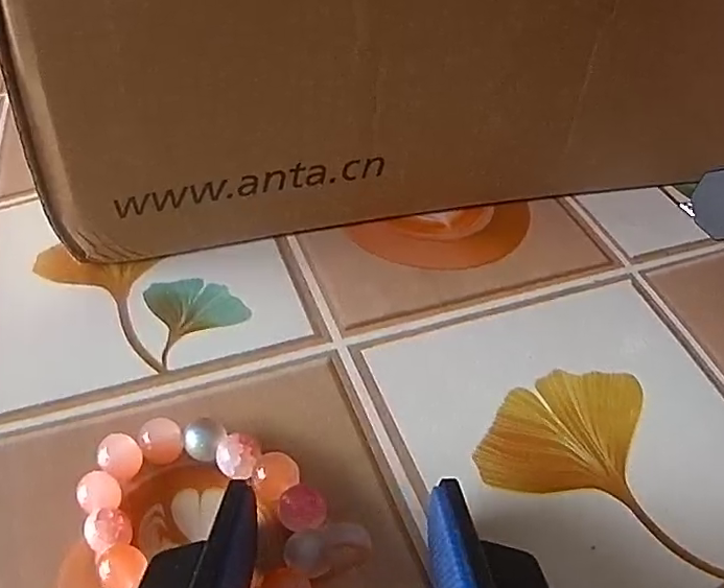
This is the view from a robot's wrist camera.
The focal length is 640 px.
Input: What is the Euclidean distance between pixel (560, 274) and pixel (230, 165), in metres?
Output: 0.100 metres
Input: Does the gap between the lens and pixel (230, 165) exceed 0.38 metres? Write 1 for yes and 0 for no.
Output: 0
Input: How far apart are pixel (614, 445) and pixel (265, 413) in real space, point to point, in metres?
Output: 0.084 metres
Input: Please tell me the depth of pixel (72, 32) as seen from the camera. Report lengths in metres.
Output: 0.127 metres
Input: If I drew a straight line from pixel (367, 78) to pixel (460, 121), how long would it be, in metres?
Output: 0.033 metres
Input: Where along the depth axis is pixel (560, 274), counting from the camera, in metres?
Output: 0.186 metres
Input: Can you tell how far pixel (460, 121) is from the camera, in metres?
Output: 0.178 metres
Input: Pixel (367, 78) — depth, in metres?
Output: 0.160 metres
